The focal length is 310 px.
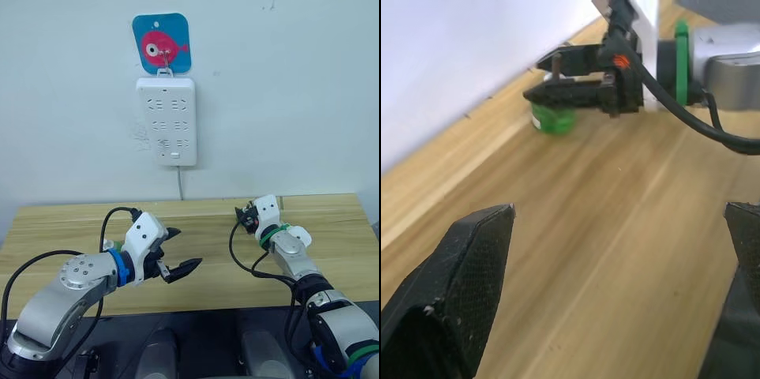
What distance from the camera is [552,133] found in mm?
326

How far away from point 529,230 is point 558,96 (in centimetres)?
11.8

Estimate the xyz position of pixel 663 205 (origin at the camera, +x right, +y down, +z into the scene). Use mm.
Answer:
(90, 16, 291)

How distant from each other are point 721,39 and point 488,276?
222 mm

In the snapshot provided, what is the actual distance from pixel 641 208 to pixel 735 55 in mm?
147

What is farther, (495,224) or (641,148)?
(641,148)

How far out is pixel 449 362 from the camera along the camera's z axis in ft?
0.21

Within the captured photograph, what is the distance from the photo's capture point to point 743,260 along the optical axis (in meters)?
0.09

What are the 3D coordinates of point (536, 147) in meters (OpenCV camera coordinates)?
(-0.035, -0.043, 0.319)

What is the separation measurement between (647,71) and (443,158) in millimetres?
204

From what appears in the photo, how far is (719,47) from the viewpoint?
206 millimetres

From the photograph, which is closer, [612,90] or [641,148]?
[612,90]

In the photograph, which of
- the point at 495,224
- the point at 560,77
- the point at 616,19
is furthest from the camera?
the point at 560,77

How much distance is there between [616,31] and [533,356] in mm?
232

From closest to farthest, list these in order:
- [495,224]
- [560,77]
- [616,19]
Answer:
[495,224]
[616,19]
[560,77]

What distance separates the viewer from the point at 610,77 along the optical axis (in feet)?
0.75

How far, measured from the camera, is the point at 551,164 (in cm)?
31.0

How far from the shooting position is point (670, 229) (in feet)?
0.91

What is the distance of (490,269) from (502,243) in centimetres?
1.2

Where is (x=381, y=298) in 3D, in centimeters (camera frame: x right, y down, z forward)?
(-13.7, 8.0, 23.4)

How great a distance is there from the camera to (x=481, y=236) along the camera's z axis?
0.256 feet

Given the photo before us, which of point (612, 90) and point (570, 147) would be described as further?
point (570, 147)

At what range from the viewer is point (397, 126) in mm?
263
